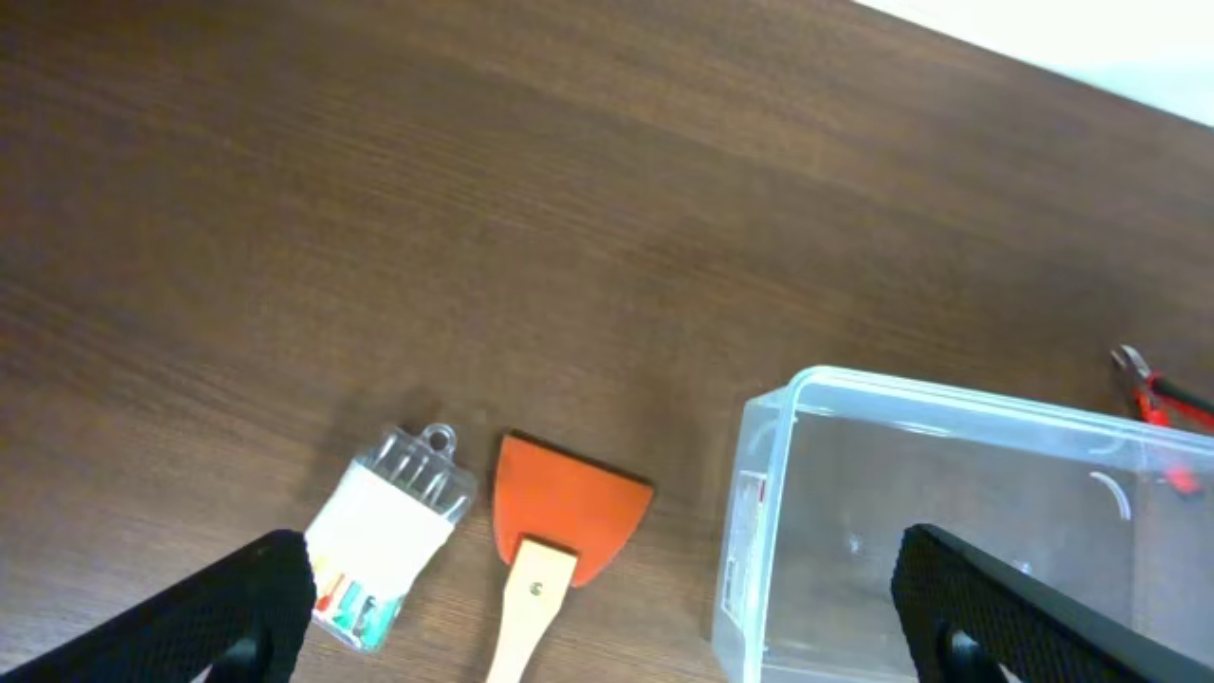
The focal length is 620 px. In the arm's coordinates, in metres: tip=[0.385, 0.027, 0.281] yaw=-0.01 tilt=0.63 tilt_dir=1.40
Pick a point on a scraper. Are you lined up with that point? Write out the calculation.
Scraper: pixel (571, 505)
Where the gripper would land if it went straight down: (553, 476)
Error right in the picture ≈ 0.011 m
Error up in the picture ≈ -0.018 m
Picture right, in the arm's axes = (cos(yaw), sin(yaw)) = (cos(-0.01), sin(-0.01)) = (1.000, -0.010)
Picture up, in the arm's axes = (-sin(yaw), cos(yaw)) = (0.010, 1.000)
Move = error right × picture right + error up × picture up = 0.011 × (1.000, -0.010) + (-0.018) × (0.010, 1.000) = (0.011, -0.018) m
Goal = tip + move = (0.385, 0.027) + (0.011, -0.018) = (0.396, 0.009) m
Length of the move = √(0.011² + (-0.018)²) = 0.021 m
Lined up (within 0.02 m)? 0.021 ≥ 0.02, so no
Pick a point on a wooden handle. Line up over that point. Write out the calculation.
Wooden handle: pixel (541, 572)
Where the gripper would land if it went straight down: (553, 476)
Error right in the picture ≈ -0.006 m
Error up in the picture ≈ -0.054 m
Picture right, in the arm's axes = (cos(yaw), sin(yaw)) = (cos(-0.01), sin(-0.01)) = (1.000, -0.010)
Picture up, in the arm's axes = (-sin(yaw), cos(yaw)) = (0.010, 1.000)
Move = error right × picture right + error up × picture up = -0.006 × (1.000, -0.010) + (-0.054) × (0.010, 1.000) = (-0.007, -0.054) m
Goal = tip + move = (0.385, 0.027) + (-0.007, -0.054) = (0.378, -0.027) m
Length of the move = √((-0.007)² + (-0.054)²) = 0.054 m
Lined up to begin with (within 0.02 m)? 0.054 ≥ 0.02, so no
